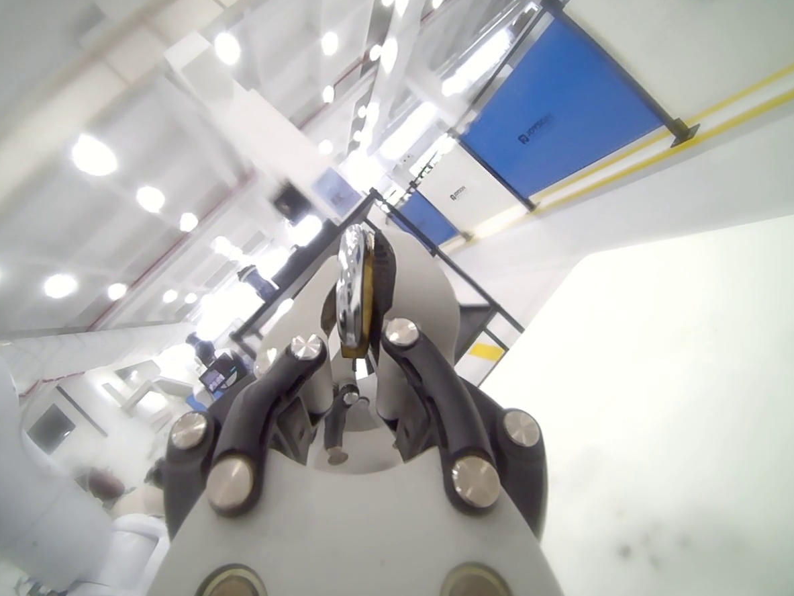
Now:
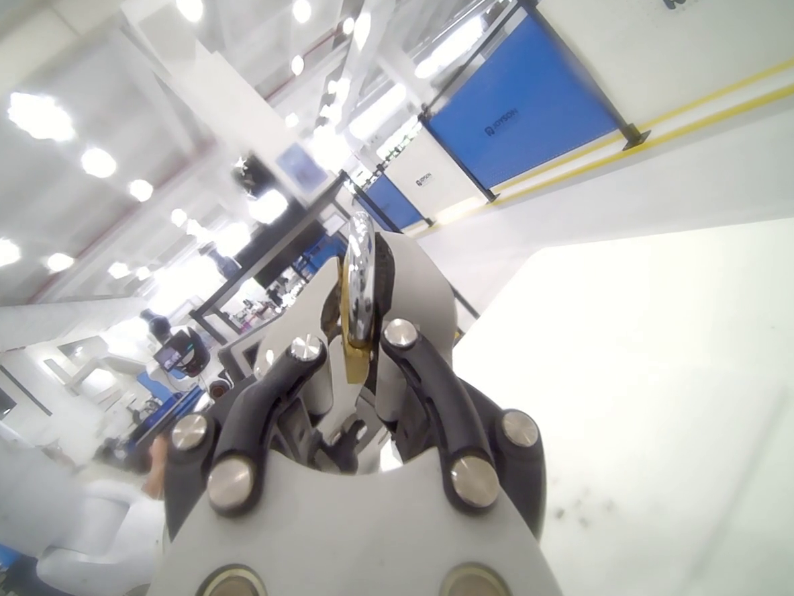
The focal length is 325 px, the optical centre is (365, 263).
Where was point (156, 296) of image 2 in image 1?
[202, 320]
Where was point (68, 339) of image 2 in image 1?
[123, 364]
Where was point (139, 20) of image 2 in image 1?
[181, 66]
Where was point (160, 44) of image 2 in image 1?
[201, 85]
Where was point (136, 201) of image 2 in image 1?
[184, 232]
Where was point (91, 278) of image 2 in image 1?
[144, 305]
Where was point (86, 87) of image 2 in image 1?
[137, 130]
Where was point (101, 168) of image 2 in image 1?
[151, 203]
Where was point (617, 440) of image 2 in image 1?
[690, 465]
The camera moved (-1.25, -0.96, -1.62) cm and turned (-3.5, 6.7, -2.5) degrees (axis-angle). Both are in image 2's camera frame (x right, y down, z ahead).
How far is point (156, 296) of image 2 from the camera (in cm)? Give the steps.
Match in image 1: (202, 320)
Lens distortion: small
Corrected for the turn = (202, 320) rotated by (3.5, -6.7, 2.5) degrees = (151, 295)
Parallax in x = 151 - 156 = -5 px, too small to triangulate
Depth: about 574.6 cm
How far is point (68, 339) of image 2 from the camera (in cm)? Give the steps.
Match in image 1: (123, 364)
Lens distortion: too large to triangulate
Depth: about 458.3 cm
